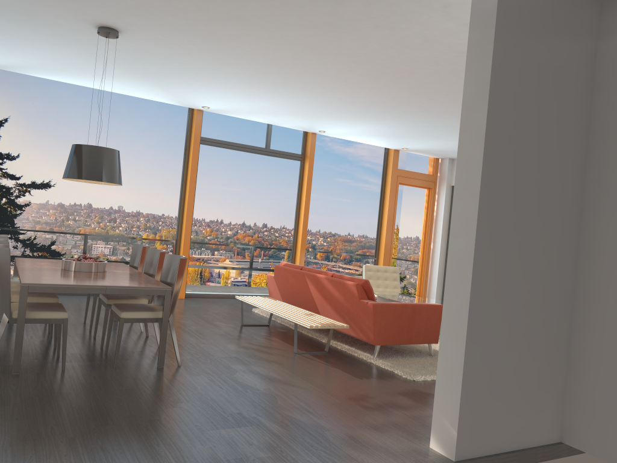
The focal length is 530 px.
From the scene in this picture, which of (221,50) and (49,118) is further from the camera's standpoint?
(49,118)

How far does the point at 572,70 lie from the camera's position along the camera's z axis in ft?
12.1

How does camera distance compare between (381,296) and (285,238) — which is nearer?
(381,296)

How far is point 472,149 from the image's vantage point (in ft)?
11.1

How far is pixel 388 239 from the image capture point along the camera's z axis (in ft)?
35.9

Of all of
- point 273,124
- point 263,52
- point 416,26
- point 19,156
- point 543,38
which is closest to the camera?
point 543,38

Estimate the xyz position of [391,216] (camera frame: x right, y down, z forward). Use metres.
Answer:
(1.71, -0.22, 10.97)

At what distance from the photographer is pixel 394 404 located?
168 inches

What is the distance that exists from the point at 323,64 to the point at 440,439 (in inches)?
158

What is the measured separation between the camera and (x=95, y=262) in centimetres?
529

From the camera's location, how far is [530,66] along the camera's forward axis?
11.4ft

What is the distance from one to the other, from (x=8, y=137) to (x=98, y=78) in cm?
163

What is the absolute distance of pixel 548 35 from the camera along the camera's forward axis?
3.55 metres

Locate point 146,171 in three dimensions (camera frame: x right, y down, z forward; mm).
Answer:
(-2631, -896, 8659)

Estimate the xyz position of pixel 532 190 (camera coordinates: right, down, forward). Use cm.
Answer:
(148, -24, 353)

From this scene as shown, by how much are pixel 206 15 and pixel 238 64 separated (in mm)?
1391

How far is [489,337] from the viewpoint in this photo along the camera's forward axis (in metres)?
3.39

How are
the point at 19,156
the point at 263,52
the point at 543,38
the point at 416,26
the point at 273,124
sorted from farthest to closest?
the point at 273,124
the point at 19,156
the point at 263,52
the point at 416,26
the point at 543,38

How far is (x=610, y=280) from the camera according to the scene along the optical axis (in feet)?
11.8

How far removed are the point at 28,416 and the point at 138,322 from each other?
54.8 inches

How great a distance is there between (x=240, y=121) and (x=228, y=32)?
433cm

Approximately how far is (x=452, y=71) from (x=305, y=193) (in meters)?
4.69

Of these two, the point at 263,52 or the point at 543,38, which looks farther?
the point at 263,52
